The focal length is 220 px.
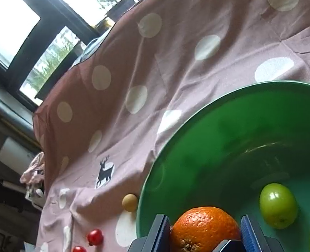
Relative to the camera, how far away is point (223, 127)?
8.99 inches

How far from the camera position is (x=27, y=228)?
1911 millimetres

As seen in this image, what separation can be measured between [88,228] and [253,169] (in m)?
0.33

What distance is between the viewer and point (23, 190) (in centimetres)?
130.8

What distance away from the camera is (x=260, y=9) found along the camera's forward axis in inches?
14.33

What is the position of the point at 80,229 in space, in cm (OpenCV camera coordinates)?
(-15.8, 19.4, 38.8)

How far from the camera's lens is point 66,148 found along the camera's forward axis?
2.376 feet

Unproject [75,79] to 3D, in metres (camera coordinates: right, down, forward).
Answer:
(-0.248, -0.147, 0.637)

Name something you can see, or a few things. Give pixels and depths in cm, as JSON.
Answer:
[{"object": "larger dimpled orange", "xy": [196, 232], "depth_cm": 9.8}]

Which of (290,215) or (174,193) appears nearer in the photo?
(290,215)

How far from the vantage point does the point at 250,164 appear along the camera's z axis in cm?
21.9

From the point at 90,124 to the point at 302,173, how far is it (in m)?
0.59

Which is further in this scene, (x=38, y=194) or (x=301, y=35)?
(x=38, y=194)

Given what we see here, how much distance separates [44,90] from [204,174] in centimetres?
146.6

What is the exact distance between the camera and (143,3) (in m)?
0.53

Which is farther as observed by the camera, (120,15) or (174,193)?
(120,15)

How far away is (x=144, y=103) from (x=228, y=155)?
0.950 feet

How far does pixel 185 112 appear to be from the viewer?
1.171ft
